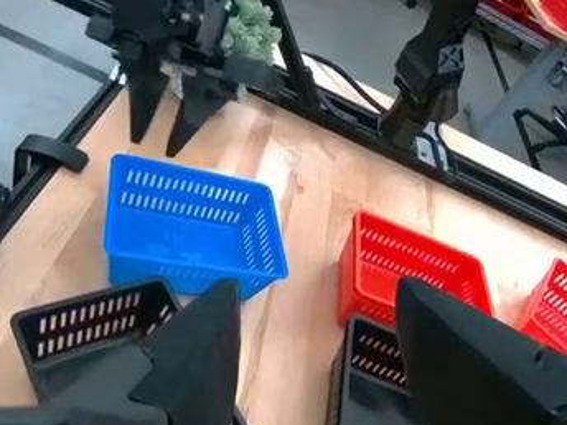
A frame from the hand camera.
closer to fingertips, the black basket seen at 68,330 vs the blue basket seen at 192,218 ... black basket
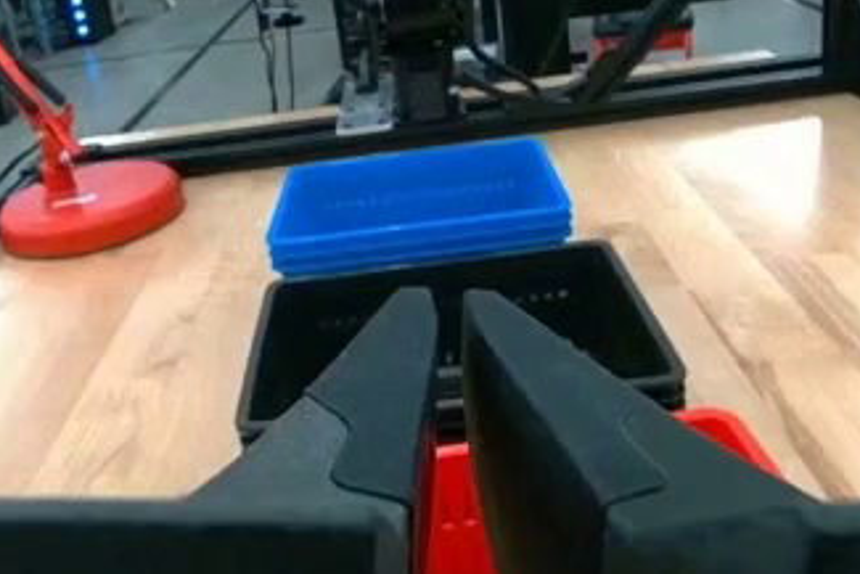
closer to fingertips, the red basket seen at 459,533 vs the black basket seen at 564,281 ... red basket
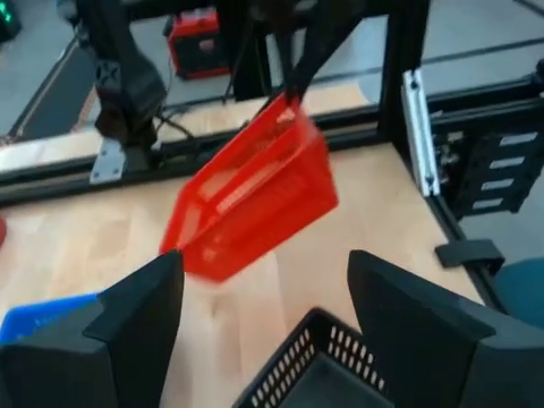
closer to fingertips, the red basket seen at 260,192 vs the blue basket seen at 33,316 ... red basket
